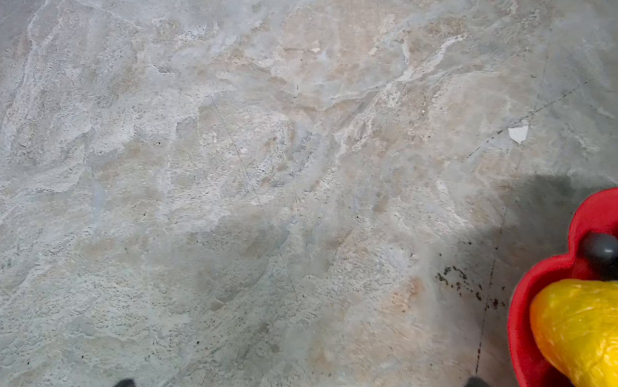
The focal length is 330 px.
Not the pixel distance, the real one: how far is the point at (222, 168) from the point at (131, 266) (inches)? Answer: 3.7 inches
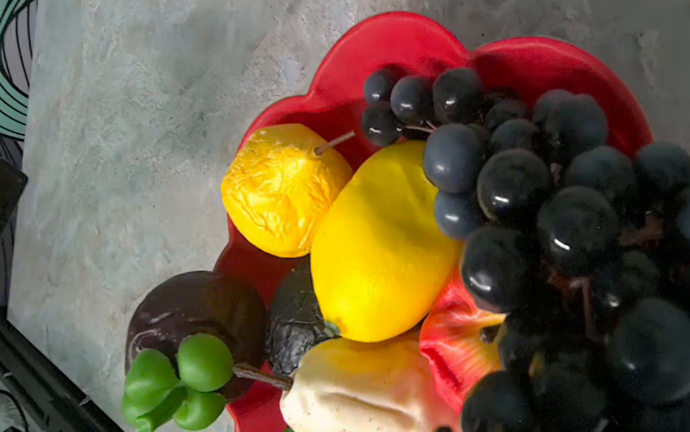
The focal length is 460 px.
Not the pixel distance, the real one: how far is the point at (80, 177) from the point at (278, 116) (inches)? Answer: 14.2 inches
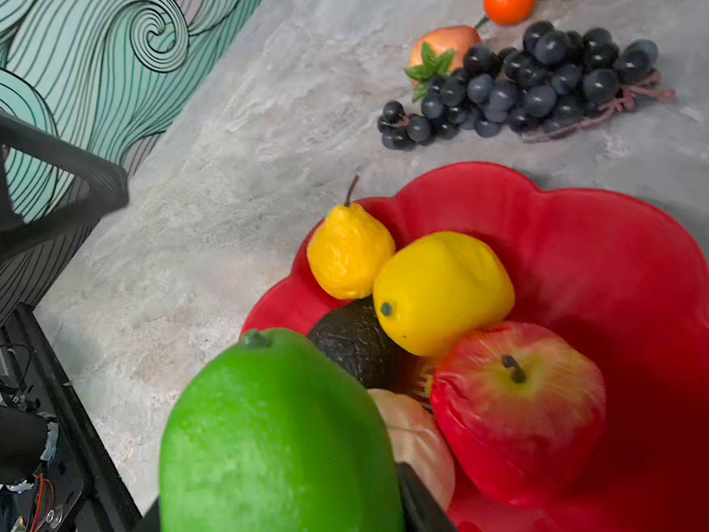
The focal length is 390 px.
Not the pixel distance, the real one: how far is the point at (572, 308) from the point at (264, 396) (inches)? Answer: 8.5 inches
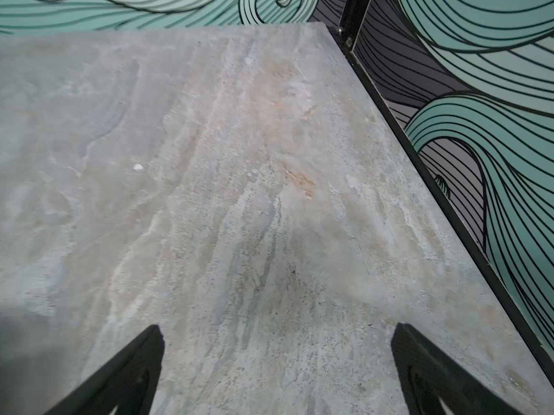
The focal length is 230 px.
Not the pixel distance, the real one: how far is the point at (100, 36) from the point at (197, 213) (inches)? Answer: 12.5 inches
